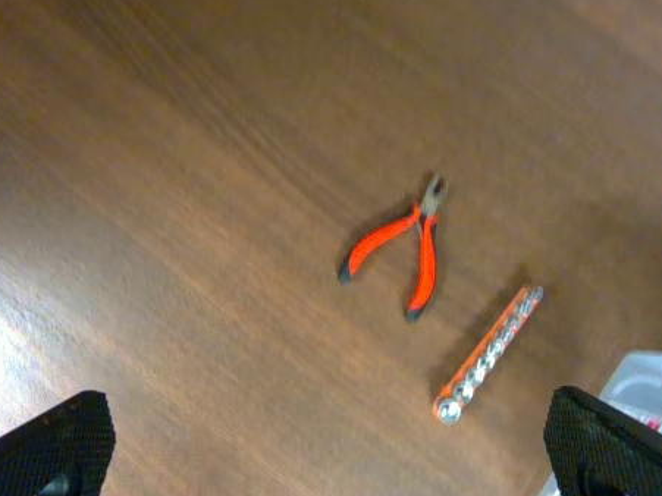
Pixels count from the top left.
Of the spot at pixel x=135, y=226 and the spot at pixel x=658, y=374, the lower depth value goes to the spot at pixel x=658, y=374.
Measured in 3D, the distance from the spot at pixel x=402, y=483 to the spot at pixel x=110, y=16 is 17.2 inches.
A straight line from the spot at pixel x=388, y=121 to the spot at pixel x=658, y=374 would be 10.4 inches long.
From the lens, the spot at pixel x=197, y=396 is about 14.1 inches away.
The photo places the spot at pixel x=388, y=121 at a depth of 15.1 inches.
